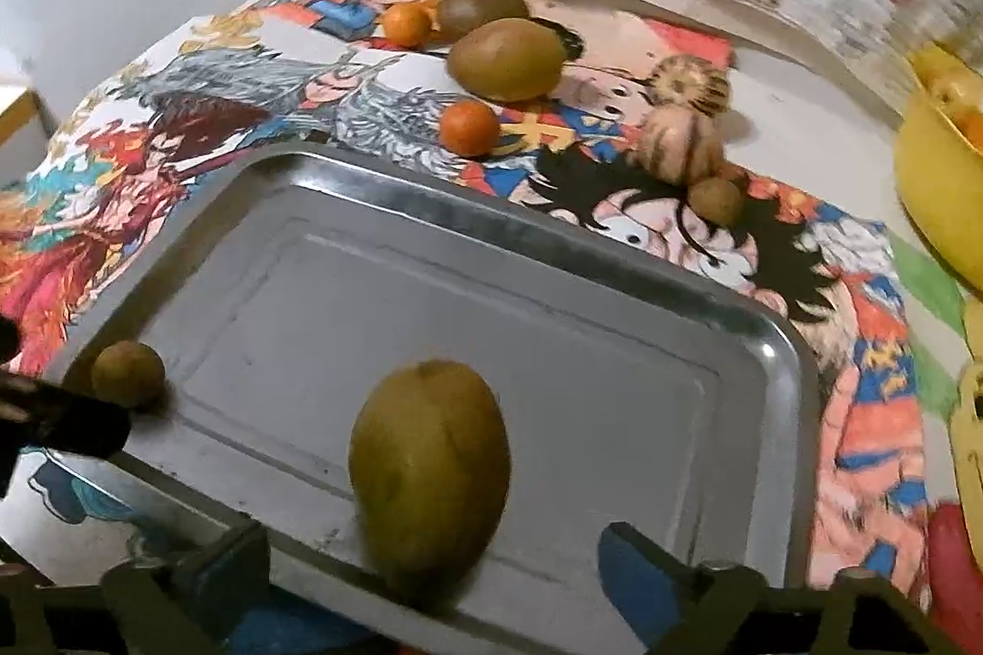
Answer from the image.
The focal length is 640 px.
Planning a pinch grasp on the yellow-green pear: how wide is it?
5 centimeters wide.
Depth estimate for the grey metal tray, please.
I'd estimate 29 centimeters.
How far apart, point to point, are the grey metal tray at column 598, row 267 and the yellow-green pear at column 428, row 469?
About 16 centimeters.
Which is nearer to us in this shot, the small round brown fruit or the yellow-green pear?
Pretty sure it's the yellow-green pear.
